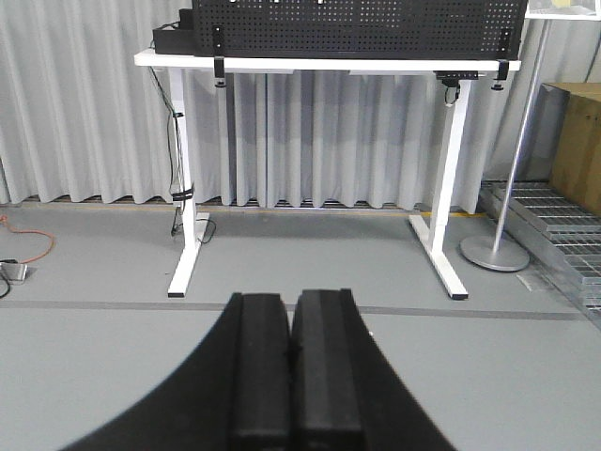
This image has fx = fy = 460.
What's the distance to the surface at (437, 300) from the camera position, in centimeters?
The surface at (437, 300) has a depth from the camera of 170.4cm.
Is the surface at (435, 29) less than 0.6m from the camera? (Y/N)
N
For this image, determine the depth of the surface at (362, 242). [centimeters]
The surface at (362, 242) appears at a camera distance of 209.8cm.
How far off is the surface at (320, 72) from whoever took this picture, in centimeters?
The surface at (320, 72) has a depth from the camera of 207.4cm.
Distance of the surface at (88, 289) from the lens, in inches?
In camera coordinates, the surface at (88, 289) has a depth of 67.5in.
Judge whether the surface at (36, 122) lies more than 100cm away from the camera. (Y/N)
Y
